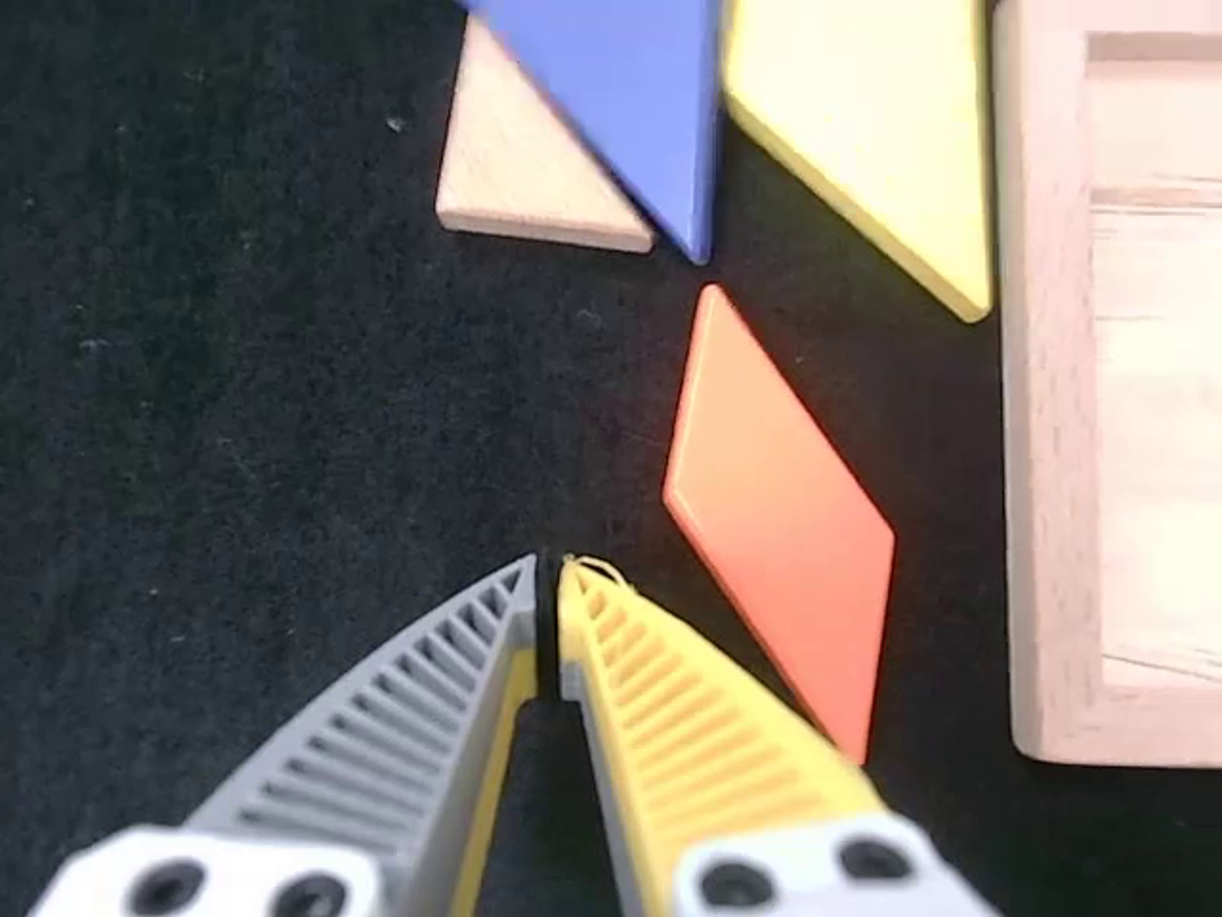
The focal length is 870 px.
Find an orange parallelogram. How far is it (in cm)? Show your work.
Pixel: (783, 518)
Edges: (715, 572), (853, 476)
Size in the image = sqrt((853 - 715)^2 + (572 - 476)^2) = 168 px
Actual size: about 2.6 cm
Depth = focal length * actual size / size in the image = 870 * 2.6 / 168 = 13.5 cm
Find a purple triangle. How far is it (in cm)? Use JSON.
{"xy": [631, 98], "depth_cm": 14.0}
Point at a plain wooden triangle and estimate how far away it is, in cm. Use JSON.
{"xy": [518, 182], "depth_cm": 14.0}
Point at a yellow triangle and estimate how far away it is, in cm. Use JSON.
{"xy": [869, 115], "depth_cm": 14.3}
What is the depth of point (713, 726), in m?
0.094
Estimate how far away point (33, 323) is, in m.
0.147
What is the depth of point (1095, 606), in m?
0.131
